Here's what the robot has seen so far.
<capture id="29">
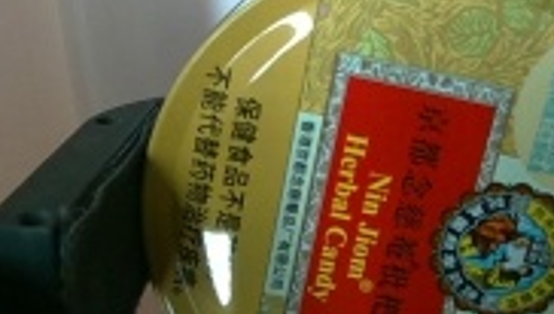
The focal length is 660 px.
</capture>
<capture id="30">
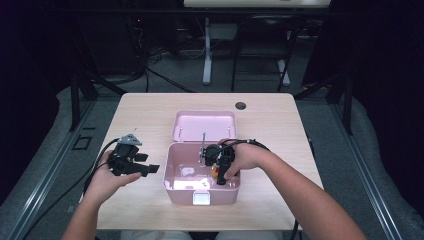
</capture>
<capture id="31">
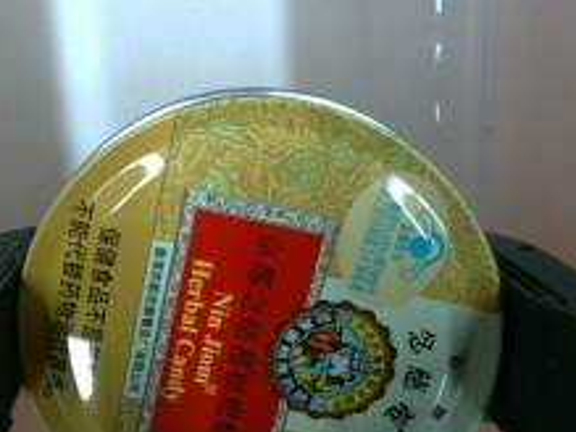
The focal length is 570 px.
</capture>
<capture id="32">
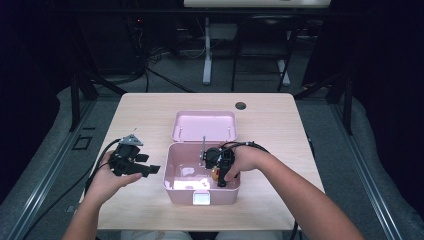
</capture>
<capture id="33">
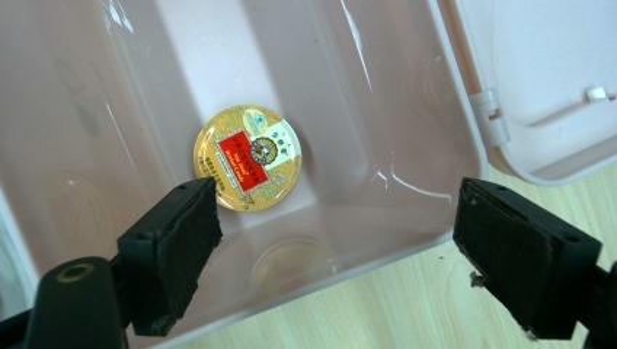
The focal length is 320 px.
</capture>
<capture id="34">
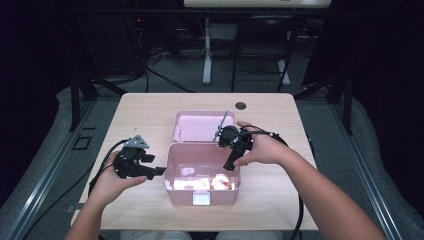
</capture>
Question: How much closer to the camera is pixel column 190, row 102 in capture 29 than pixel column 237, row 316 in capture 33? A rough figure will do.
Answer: 0.04 metres

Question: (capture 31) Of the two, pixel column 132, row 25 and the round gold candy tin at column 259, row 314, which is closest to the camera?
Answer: the round gold candy tin at column 259, row 314

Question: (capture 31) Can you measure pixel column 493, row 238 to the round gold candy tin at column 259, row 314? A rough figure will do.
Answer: ~0.04 metres

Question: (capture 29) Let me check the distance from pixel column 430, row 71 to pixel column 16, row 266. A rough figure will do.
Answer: ~0.04 metres

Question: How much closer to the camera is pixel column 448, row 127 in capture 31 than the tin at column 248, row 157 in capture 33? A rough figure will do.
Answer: 0.05 metres

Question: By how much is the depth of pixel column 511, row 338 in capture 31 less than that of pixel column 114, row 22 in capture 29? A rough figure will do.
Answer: 0.08 metres

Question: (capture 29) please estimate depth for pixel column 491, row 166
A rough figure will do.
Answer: ~0.07 metres

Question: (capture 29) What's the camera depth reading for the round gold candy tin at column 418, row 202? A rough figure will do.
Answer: ~0.07 metres

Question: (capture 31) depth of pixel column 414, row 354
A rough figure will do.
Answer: ~0.08 metres

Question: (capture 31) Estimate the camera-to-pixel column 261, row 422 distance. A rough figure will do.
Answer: ~0.07 metres

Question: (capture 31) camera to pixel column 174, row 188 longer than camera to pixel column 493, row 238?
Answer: no

